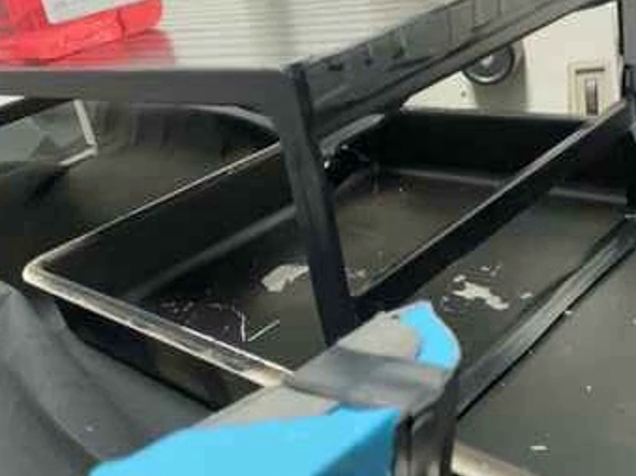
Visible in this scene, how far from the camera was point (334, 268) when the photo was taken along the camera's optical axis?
0.269 meters

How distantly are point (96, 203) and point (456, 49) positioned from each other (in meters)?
0.449

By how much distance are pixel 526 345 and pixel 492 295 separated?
5.4 centimetres

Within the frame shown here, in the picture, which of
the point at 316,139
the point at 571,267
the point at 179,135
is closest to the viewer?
the point at 316,139

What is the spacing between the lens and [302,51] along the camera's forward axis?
0.257 metres

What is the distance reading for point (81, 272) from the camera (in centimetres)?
46.0

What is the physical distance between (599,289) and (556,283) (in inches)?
0.78

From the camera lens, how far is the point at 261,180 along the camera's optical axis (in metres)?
0.548

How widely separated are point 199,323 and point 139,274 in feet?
0.206

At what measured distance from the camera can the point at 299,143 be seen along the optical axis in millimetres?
251

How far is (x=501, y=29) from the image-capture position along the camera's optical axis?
31.7 cm

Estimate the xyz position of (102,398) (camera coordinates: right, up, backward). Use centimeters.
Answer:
(-9.6, -7.1, -37.1)

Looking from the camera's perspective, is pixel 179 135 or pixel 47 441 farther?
pixel 179 135

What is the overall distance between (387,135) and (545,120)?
4.85 inches

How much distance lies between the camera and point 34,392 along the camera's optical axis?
14.76 inches

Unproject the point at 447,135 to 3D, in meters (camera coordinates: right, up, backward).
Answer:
(0.088, 0.070, -0.571)

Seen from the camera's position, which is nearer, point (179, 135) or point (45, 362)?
point (45, 362)

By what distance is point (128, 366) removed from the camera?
41.7cm

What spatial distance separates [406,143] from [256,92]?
1.158ft

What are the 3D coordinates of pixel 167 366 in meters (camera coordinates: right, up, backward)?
(-0.068, -0.058, -0.376)

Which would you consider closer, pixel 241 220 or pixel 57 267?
pixel 57 267

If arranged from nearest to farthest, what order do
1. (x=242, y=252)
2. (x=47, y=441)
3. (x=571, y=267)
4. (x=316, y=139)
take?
(x=316, y=139) < (x=47, y=441) < (x=571, y=267) < (x=242, y=252)

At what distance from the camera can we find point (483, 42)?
30.8 cm
